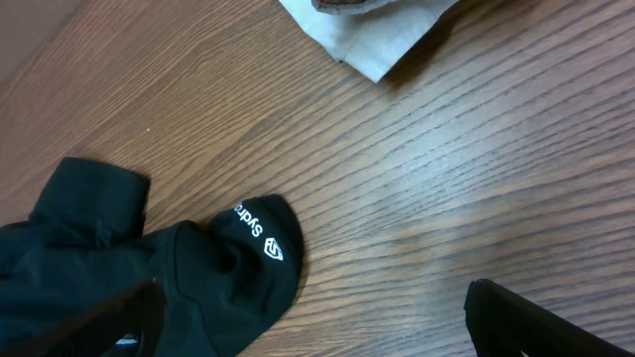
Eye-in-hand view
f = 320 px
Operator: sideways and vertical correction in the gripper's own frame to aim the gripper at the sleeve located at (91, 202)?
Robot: 9.4 in to the left; 3.7 in down
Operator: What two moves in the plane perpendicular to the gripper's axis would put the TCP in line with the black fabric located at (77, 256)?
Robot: 9.2 in to the left; 5.1 in down
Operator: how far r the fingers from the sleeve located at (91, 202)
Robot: around 13.4 in
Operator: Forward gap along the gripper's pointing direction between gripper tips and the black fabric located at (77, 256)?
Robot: around 7.1 in
